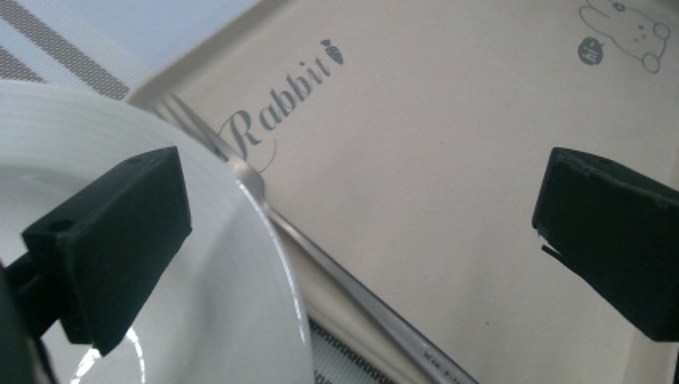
How much distance separates the camera from the spot at x=135, y=136?
Approximately 12.8 centimeters.
How far is the spot at x=489, y=39 from the spot at x=591, y=72?
Estimated: 7.7 centimeters.
What's nearer the camera in this picture, the spot at x=542, y=338 or the spot at x=591, y=72?
The nearer one is the spot at x=542, y=338.
Give me the direct distance from the spot at x=583, y=47 to the spot at x=109, y=165.
It's about 30.0 centimeters.
Is the spot at x=489, y=39 less than 10 centimeters away from where the picture was taken? (yes/no)
no
Compare the spot at x=388, y=127 with the spot at x=583, y=47: which one is closer to the camera?
The spot at x=388, y=127, it seems.
From the camera, how far is the spot at x=109, y=165?
Roughly 12.5 centimeters from the viewpoint.
The spot at x=388, y=127 from the spot at x=135, y=136, distance?
Around 11.7 centimeters.
